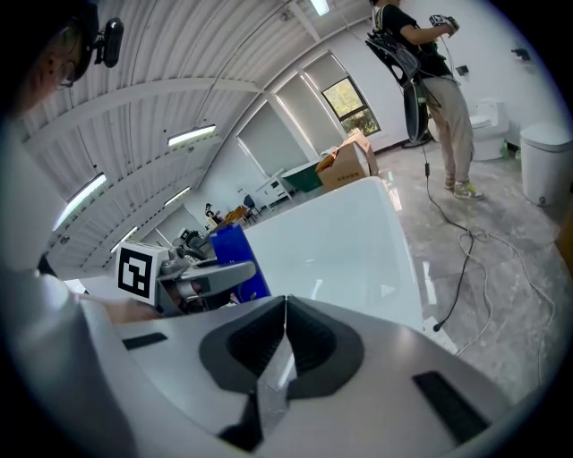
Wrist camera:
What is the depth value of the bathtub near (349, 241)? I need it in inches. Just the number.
29.9
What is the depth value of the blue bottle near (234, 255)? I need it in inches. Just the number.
7.7
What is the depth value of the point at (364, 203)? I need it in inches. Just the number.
23.8
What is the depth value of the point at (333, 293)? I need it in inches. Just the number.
28.9
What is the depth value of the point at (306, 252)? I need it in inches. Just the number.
41.1
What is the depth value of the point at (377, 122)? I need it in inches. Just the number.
85.9
